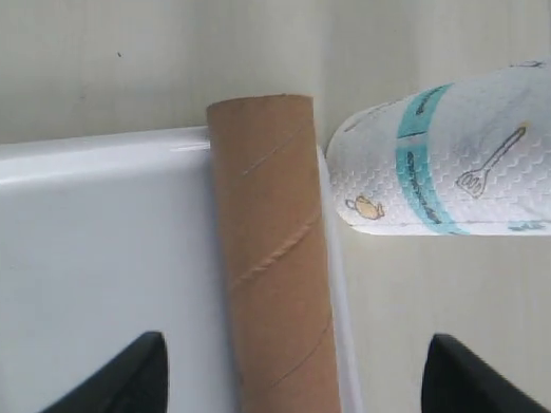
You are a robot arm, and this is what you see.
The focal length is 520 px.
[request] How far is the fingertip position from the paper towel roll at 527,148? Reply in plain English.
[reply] Distance from the fingertips to the paper towel roll at 527,148: 142 mm.
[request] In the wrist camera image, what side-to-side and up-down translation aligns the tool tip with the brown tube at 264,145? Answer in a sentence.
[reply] The horizontal and vertical correction to target the brown tube is 15 mm left and 28 mm up.
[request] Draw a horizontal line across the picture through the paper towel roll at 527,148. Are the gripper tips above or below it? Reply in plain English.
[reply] In the picture, the gripper tips are below the paper towel roll at 527,148.
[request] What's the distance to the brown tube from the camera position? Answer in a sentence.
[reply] The distance from the camera to the brown tube is 226 mm.
